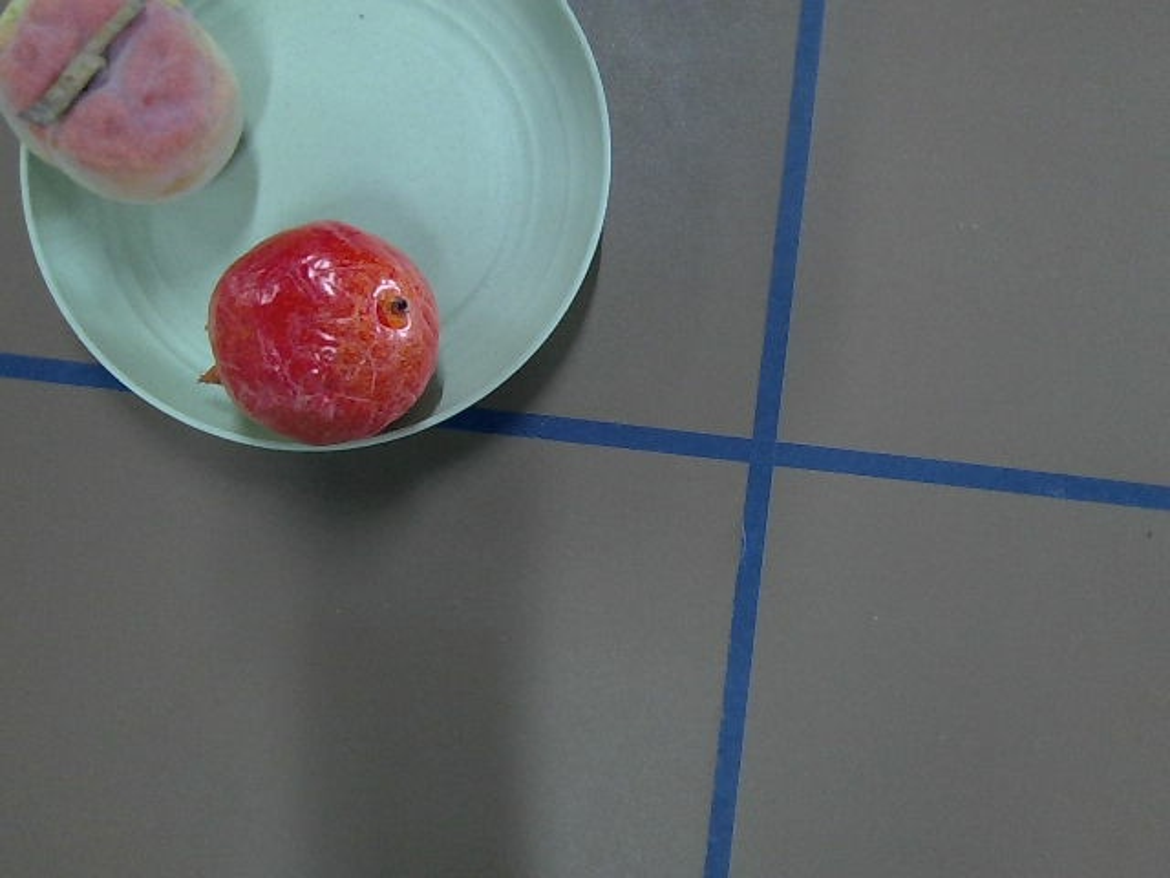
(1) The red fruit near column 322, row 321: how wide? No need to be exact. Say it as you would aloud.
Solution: eight centimetres
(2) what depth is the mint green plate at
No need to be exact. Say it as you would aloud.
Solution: thirty-six centimetres
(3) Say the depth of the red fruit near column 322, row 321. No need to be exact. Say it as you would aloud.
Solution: twenty-eight centimetres
